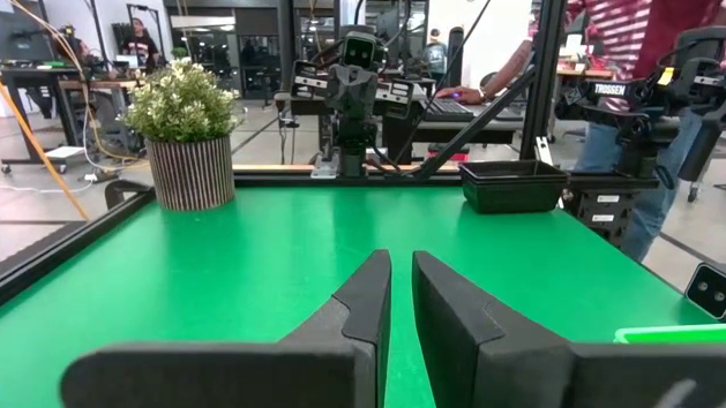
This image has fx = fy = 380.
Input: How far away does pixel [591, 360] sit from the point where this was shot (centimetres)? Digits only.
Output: 3
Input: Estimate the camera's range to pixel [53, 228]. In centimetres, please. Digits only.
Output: 232
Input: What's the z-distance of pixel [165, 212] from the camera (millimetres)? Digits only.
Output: 630
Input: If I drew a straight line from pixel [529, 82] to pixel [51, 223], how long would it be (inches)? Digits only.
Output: 114
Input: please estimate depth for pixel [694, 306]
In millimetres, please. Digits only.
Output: 388
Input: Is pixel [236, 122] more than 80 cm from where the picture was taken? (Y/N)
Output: N
